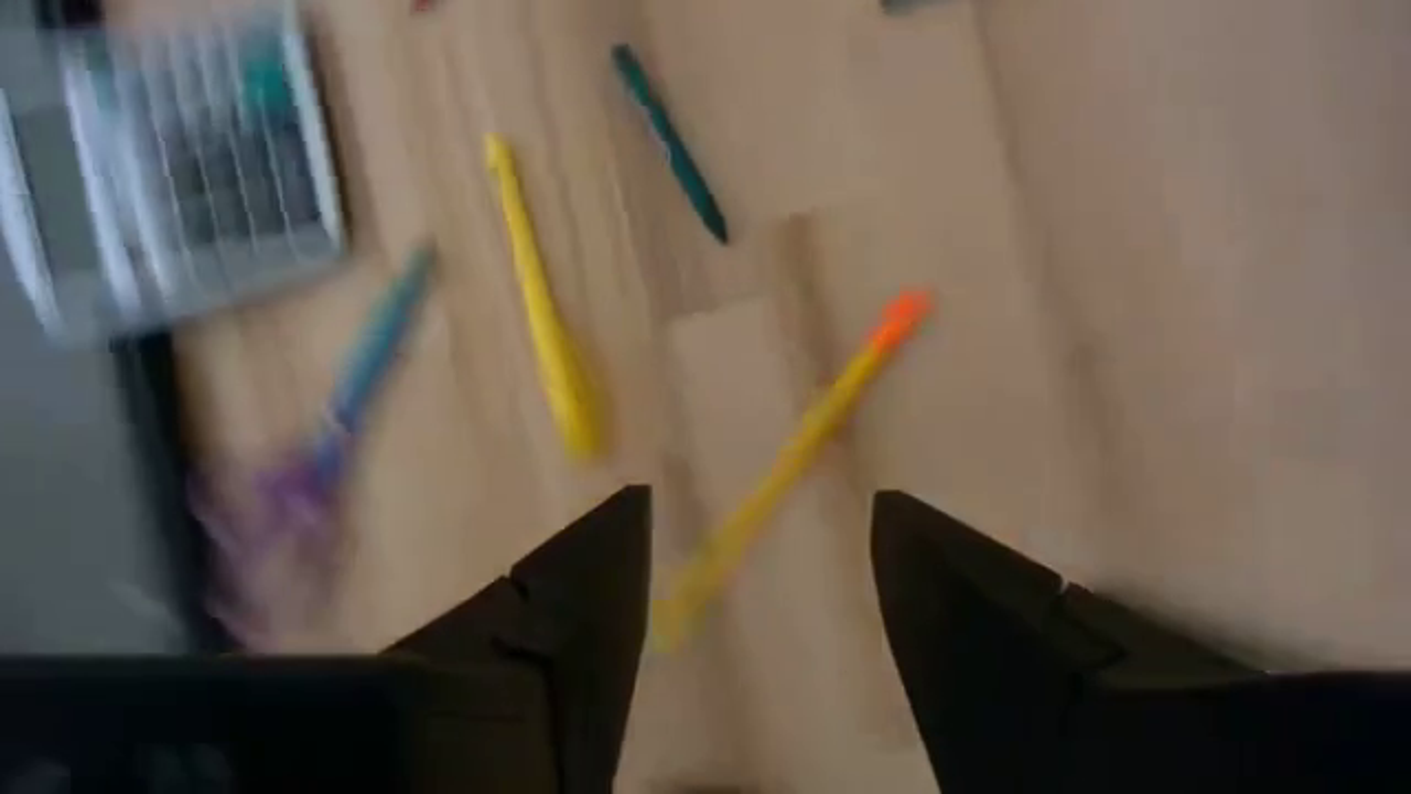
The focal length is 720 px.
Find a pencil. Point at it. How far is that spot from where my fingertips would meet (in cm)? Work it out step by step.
Where the fingertips would meet: at (776, 528), depth: about 11.0 cm
Pencil: at (777, 468), depth: about 27.0 cm
Forward = object depth - fingertip depth = 27.0 - 11.0 = 16.0 cm
Right of the fingertips: about 1.5 cm
Down from the fingertips: about 0.6 cm
Straight-line distance = sqrt(forward^2 + right^2 + down^2) = sqrt(16.0^2 + 1.5^2 + 0.6^2) = 16.1 cm
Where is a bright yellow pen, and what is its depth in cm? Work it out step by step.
Location: (541, 298)
Edges: (485, 148), (589, 455)
Size in pixels = sqrt((589 - 485)^2 + (455 - 148)^2) = 324 px
Real size: about 13.3 cm
Distance = focal length * real size / size in pixels = 720 * 13.3 / 324 = 29.6 cm
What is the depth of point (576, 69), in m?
0.285
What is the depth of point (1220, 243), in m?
0.226
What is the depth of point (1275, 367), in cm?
22.4
